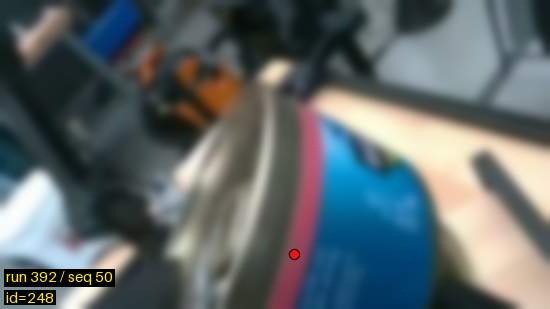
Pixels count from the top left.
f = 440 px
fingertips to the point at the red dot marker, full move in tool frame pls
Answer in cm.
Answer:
Left: 0.4 cm; up: 1.9 cm; back: 2.5 cm
